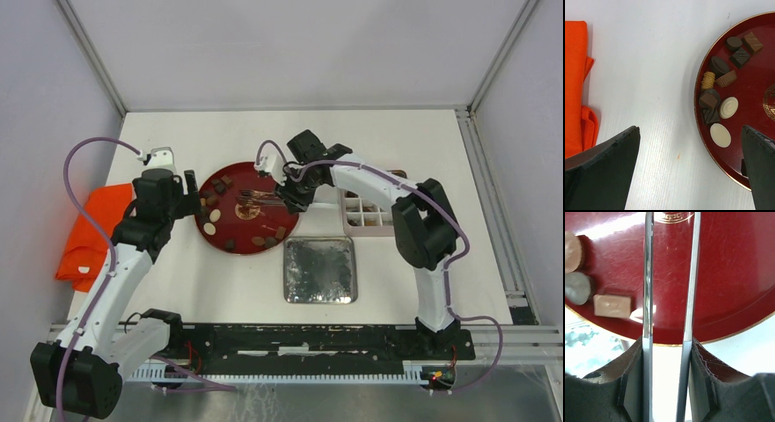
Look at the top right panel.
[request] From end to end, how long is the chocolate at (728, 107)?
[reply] around 40 mm
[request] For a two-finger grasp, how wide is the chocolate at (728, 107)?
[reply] around 27 mm
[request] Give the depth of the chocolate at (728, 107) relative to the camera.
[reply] around 305 mm
